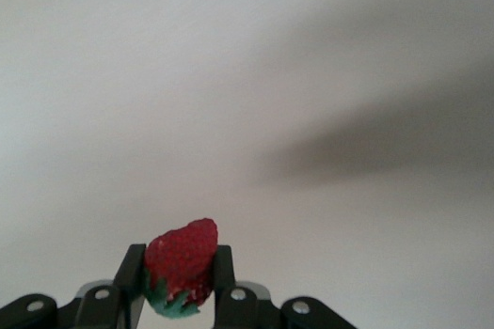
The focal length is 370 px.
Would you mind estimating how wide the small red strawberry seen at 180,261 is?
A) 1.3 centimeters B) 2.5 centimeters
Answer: B
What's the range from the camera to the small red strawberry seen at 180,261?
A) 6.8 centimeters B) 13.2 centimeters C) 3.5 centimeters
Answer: B
